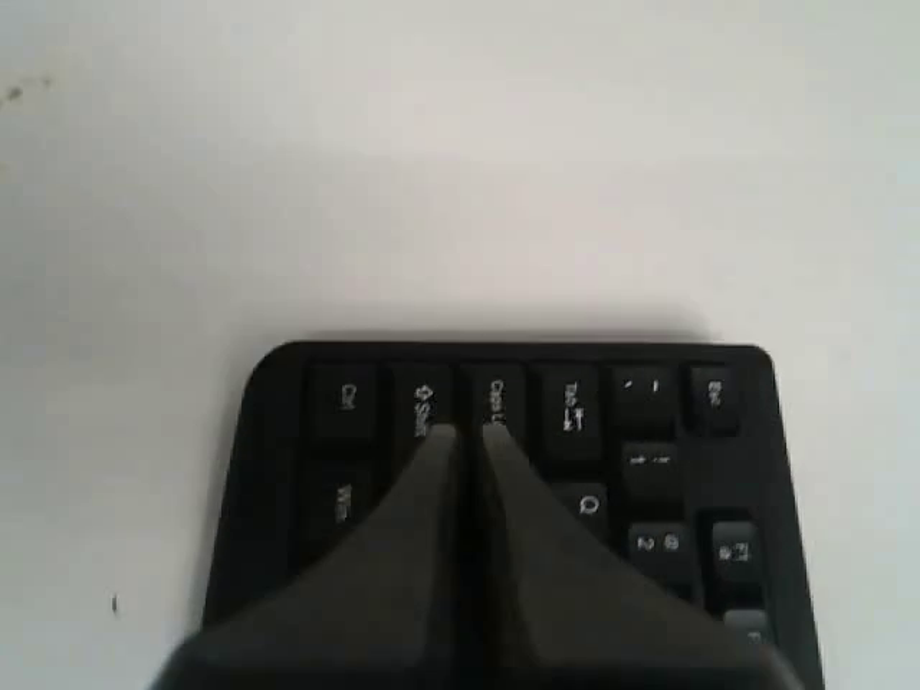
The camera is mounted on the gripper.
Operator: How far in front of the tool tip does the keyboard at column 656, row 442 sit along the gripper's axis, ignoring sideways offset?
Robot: 5.5 cm.
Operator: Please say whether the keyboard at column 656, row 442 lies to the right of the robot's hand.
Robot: Yes.
